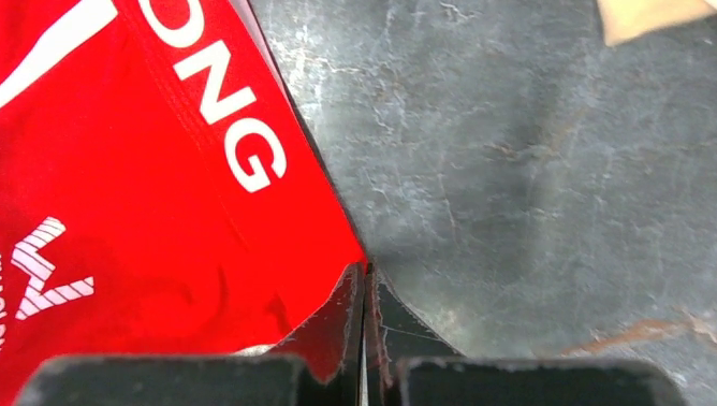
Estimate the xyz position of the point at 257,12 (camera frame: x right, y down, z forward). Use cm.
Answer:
(-3.0, -5.7, 14.2)

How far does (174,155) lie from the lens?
0.156m

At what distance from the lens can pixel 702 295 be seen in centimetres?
13.4

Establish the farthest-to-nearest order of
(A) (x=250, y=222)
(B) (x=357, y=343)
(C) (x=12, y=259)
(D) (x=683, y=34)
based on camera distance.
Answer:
(C) (x=12, y=259) > (A) (x=250, y=222) > (D) (x=683, y=34) > (B) (x=357, y=343)

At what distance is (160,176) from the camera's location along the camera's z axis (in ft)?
0.522

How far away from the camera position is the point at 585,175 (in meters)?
0.133

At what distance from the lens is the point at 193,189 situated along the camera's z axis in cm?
15.8

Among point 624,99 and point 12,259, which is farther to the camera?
point 12,259

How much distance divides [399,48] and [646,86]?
68mm

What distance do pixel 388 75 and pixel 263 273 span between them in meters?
0.078

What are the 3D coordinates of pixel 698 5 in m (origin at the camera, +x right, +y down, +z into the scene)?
(0.077, -0.044, 0.104)

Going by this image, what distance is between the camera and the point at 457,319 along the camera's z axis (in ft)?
0.505

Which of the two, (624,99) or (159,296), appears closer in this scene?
(624,99)

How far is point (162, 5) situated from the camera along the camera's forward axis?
143 millimetres

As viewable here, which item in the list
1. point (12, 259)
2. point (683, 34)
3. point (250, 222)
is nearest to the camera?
point (683, 34)

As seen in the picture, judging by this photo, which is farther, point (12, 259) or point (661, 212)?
point (12, 259)

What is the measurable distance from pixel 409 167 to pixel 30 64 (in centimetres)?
13.2

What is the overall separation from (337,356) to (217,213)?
9.6 cm

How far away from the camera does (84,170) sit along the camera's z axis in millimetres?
165

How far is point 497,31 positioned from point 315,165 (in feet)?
0.216

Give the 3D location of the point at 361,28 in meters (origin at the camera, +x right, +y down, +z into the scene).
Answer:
(0.001, -0.051, 0.136)

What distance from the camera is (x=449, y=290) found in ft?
0.498

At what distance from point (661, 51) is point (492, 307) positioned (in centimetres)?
8.7
